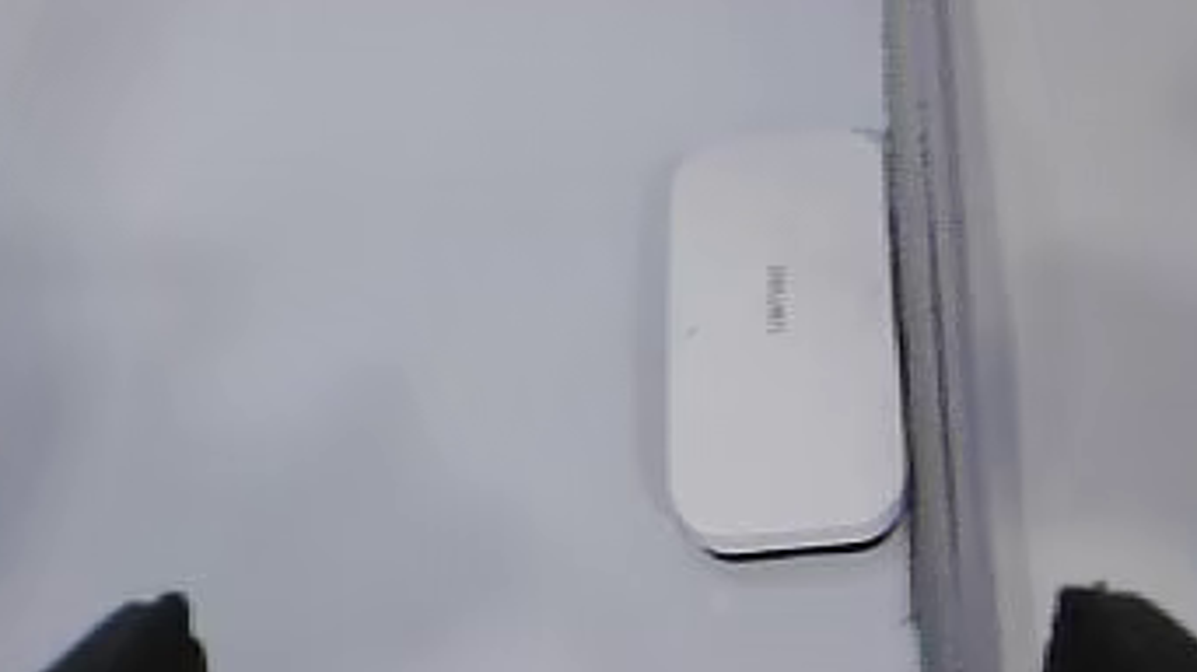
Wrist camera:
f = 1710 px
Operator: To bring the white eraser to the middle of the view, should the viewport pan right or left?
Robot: right
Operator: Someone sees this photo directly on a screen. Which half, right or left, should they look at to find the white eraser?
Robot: right
